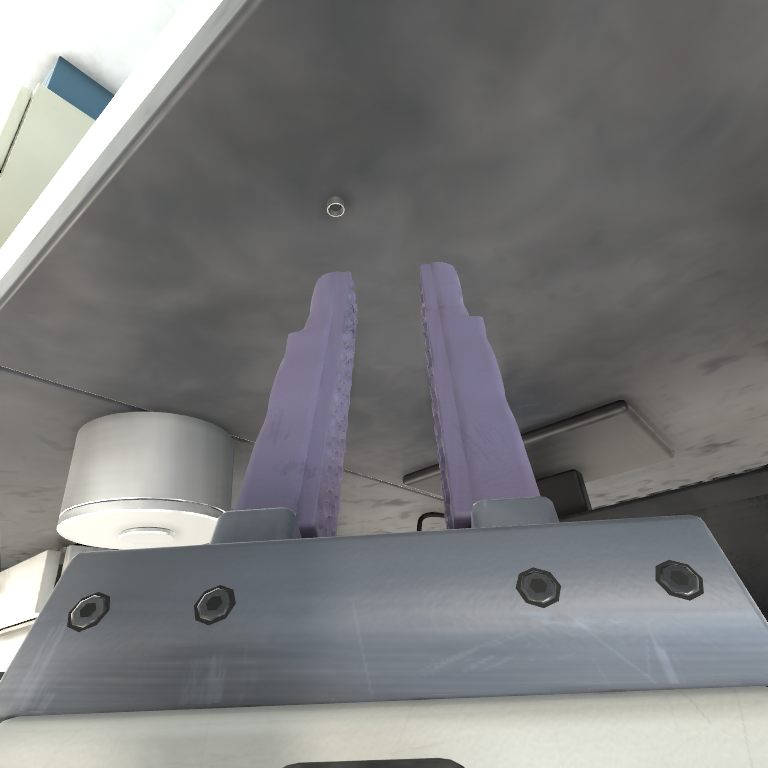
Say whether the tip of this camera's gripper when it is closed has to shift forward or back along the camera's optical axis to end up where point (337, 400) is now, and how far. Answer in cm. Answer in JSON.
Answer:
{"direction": "back", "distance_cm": 5.5}

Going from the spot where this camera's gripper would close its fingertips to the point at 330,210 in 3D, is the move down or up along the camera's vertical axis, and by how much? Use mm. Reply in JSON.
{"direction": "up", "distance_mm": 40}

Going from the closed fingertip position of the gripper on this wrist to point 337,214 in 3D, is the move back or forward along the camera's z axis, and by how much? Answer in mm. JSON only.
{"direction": "forward", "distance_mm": 40}

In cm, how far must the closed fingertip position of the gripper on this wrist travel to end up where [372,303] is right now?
9.8

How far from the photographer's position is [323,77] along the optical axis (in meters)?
0.161

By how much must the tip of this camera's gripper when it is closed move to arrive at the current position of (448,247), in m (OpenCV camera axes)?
(0.028, -0.032, 0.067)

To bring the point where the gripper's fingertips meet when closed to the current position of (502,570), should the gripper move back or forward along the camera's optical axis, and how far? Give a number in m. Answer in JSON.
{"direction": "back", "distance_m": 0.107}

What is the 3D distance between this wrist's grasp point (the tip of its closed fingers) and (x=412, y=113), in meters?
0.064

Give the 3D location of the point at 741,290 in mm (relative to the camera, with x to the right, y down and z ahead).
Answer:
(201, -52, 284)

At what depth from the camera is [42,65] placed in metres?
0.871

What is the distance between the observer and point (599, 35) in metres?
0.157

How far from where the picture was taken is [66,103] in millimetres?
826

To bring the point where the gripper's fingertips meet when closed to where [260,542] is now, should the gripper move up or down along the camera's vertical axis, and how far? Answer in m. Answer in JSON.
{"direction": "down", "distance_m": 0.051}

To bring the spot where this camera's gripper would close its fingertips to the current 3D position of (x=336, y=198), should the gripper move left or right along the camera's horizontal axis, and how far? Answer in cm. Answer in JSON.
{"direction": "left", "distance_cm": 2.0}

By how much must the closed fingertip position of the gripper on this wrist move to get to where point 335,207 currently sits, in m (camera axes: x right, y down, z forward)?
(-0.021, -0.040, 0.037)

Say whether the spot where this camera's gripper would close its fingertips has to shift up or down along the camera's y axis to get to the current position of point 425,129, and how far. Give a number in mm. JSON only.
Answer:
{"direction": "up", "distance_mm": 60}

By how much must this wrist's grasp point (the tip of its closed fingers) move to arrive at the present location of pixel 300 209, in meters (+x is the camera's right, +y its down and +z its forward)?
(-0.035, -0.041, 0.040)
